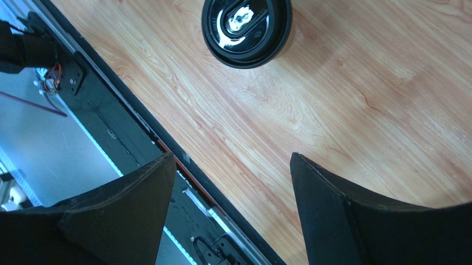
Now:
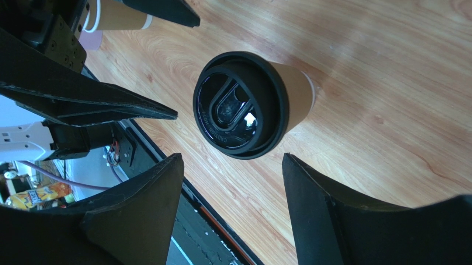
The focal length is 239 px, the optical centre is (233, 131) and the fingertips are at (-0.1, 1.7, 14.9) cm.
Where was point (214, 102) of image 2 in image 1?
[226, 8]
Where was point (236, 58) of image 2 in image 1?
out of view
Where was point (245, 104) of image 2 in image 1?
[263, 11]
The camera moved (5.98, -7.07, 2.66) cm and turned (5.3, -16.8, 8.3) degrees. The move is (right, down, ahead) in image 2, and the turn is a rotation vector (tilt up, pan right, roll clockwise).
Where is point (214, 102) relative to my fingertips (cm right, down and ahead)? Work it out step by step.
Same point in image 1: (226, 8)
Lens distortion: small
With the camera's turn undone = (226, 8) rotated by (-5.3, 16.8, -8.3) degrees = (280, 29)
Parallax in y = 29 - 102 = -73 px
Pixels from centre = 29 - 131 = -102 px
Depth = (focal length × move down - pixels from centre × move ahead) / parallax = (239 × (-7.07) - (-102) × 2.66) / (-73) = (-1689.73 - (-271.32)) / (-73) = -1418.41 / (-73) = 19.4 cm
Right of the camera = (x - centre x) × depth / focal length = (214 - 233) × 19.4 / 239 = -1.5 cm
Down from the camera = (y - centre y) × depth / focal length = (102 - 131) × 19.4 / 239 = -2.4 cm
From the fingertips = (right, down, depth) - fingertips = (-1.5, -2.4, 19.4) - (-0.1, 1.7, 14.9) = (-1.4, -4.1, 4.5) cm
Between the fingers? no
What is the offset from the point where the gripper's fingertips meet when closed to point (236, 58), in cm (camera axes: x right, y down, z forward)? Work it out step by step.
Same point in image 1: out of view, so can't triangulate
Depth ≈ 18.2 cm
Right of the camera = (x - centre x) × depth / focal length = (236 - 233) × 18.2 / 239 = 0.2 cm
Down from the camera = (y - centre y) × depth / focal length = (58 - 131) × 18.2 / 239 = -5.6 cm
From the fingertips = (right, down, depth) - fingertips = (0.2, -5.6, 18.2) - (-0.1, 1.7, 14.9) = (0.3, -7.3, 3.3) cm
Between the fingers? no
